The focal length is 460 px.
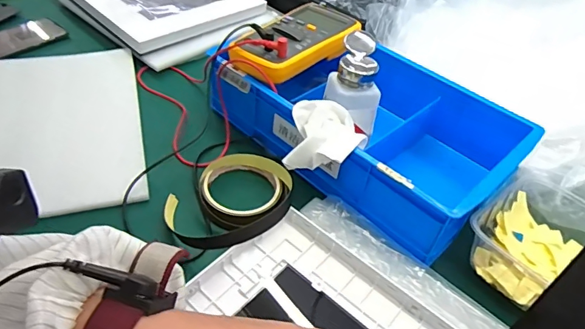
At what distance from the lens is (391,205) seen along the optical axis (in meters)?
0.45

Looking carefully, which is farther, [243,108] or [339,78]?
[243,108]

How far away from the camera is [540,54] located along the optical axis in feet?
2.13

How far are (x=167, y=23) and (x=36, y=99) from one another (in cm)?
22.4

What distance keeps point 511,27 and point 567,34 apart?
0.07m

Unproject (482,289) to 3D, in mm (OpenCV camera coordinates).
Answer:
(177, 117, 446)

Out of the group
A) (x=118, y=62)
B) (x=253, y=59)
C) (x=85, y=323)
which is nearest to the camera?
(x=85, y=323)

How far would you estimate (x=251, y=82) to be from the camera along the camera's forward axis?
0.52 meters

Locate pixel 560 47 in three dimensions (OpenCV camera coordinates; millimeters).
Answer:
(371, -165, 651)

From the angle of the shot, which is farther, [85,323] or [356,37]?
[356,37]

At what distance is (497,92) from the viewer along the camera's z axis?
62.9 centimetres

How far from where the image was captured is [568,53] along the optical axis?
638 millimetres

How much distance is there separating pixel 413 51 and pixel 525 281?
374mm

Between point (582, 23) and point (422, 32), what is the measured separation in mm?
217

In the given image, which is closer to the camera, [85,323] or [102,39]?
[85,323]

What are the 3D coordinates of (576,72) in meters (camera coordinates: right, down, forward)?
(0.370, -0.122, 0.616)

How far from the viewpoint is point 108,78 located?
61.8cm

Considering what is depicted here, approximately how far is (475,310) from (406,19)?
18.42 inches

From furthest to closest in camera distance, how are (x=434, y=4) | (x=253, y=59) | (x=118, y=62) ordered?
(x=434, y=4)
(x=118, y=62)
(x=253, y=59)

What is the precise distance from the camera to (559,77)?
619 mm

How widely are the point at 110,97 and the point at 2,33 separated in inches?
10.64

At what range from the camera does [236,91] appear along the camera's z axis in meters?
0.55

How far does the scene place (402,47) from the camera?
0.68 metres
